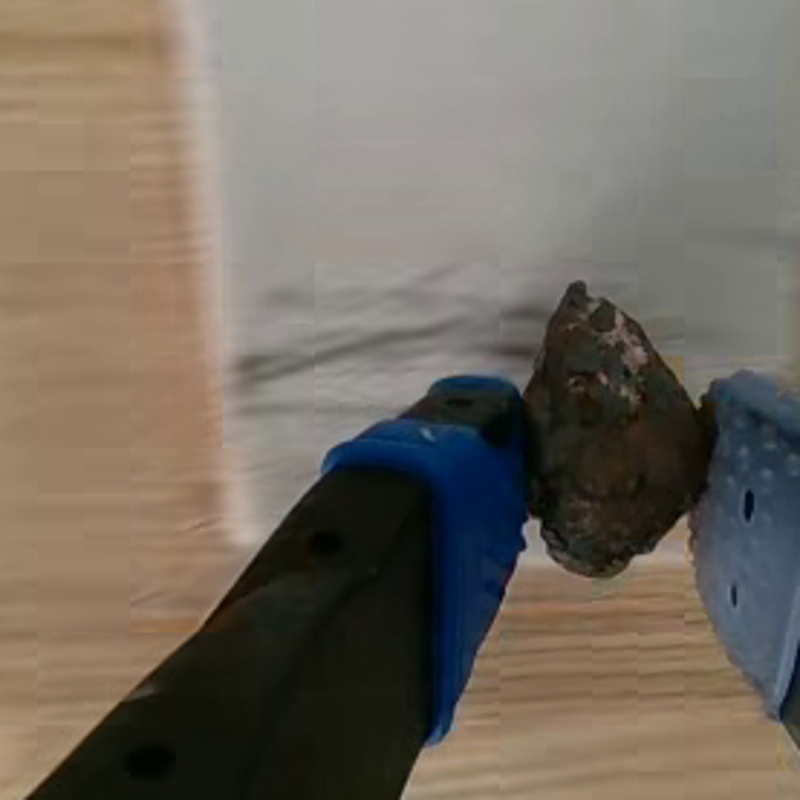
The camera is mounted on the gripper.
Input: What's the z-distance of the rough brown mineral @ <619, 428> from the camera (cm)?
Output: Approximately 12.4 centimeters.
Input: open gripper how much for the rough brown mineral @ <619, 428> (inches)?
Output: Approximately 0.8 inches.
